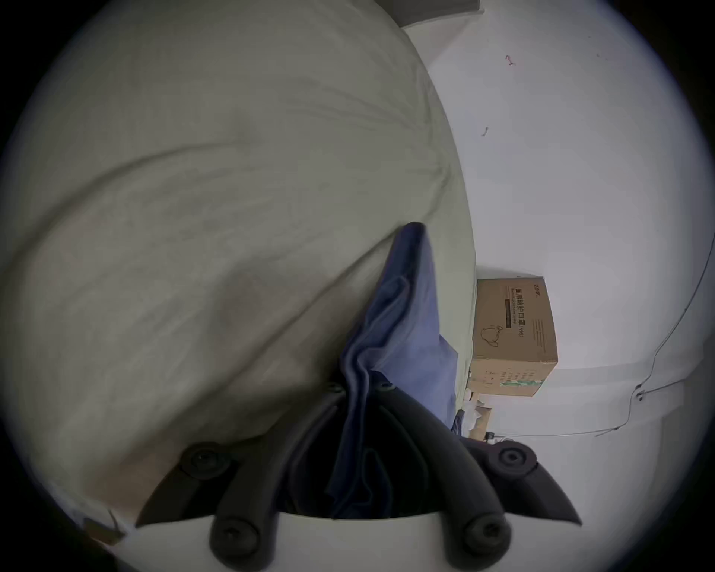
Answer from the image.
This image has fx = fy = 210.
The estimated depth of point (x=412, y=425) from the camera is 2.4 in.
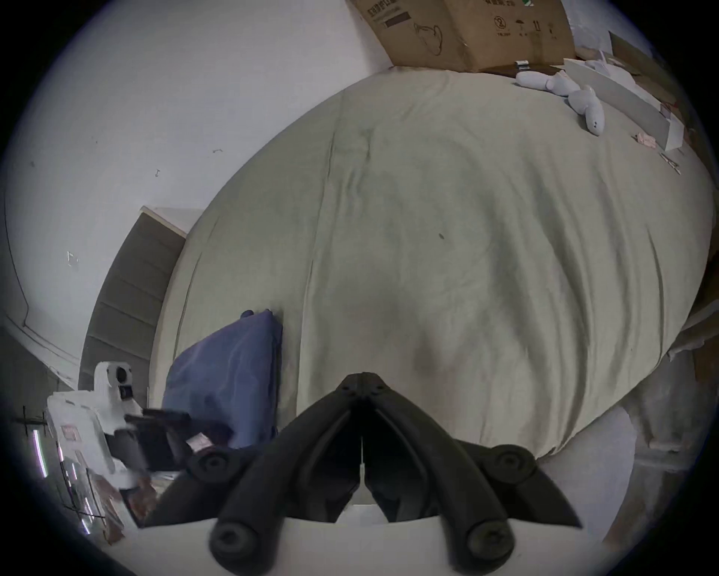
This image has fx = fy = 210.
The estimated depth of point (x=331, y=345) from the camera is 7.0 in.
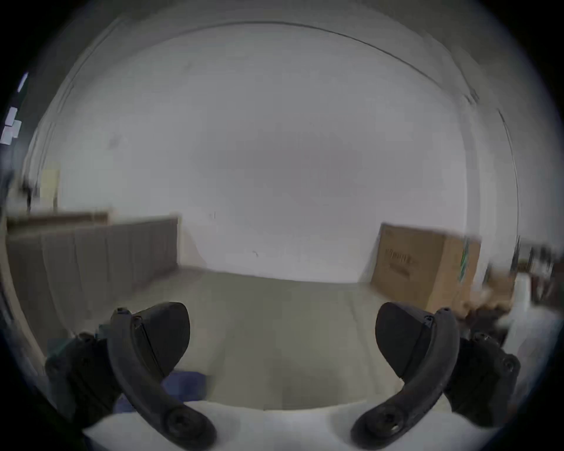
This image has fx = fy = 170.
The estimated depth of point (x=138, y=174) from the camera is 40.7 in.
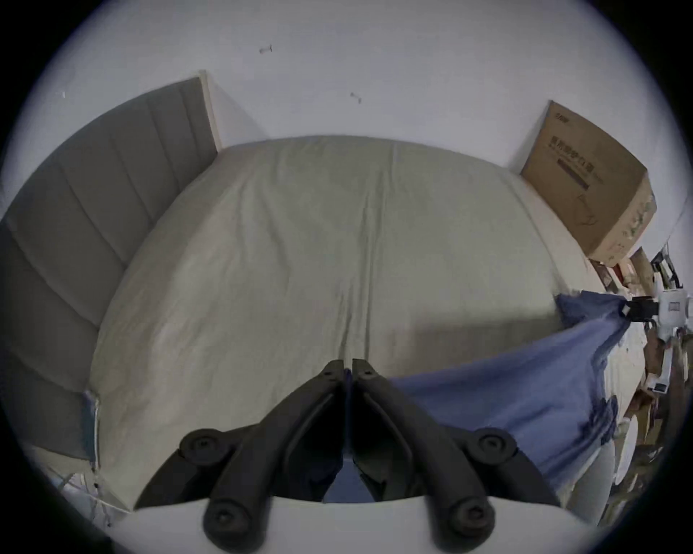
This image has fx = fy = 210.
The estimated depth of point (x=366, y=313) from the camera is 11.3 in.
